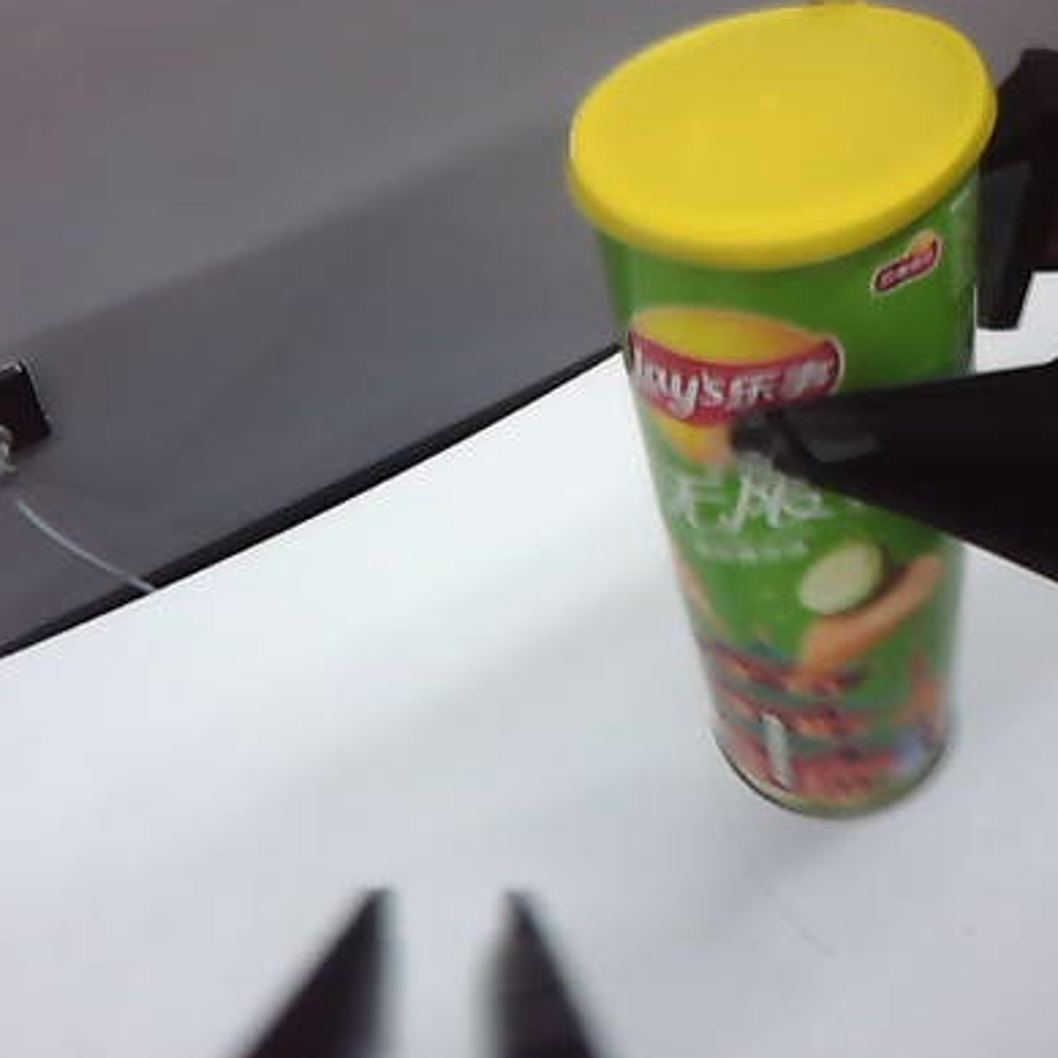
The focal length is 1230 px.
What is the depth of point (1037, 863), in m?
0.445
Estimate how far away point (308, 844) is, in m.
0.420
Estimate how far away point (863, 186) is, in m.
0.217
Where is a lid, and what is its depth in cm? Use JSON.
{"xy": [779, 134], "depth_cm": 23.0}
